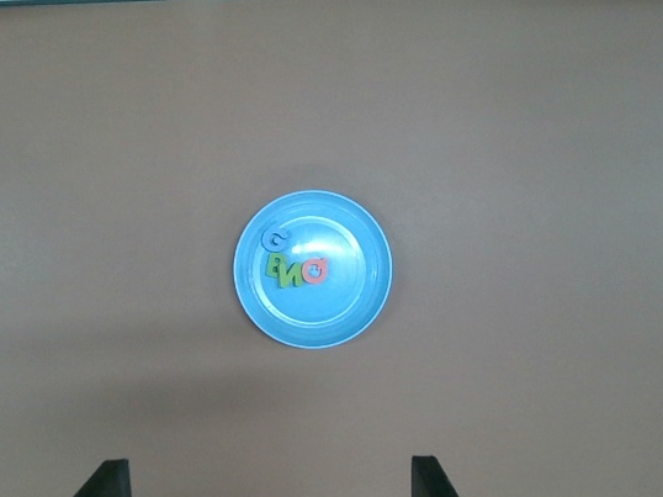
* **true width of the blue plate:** 0.196 metres
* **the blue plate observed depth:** 0.613 metres
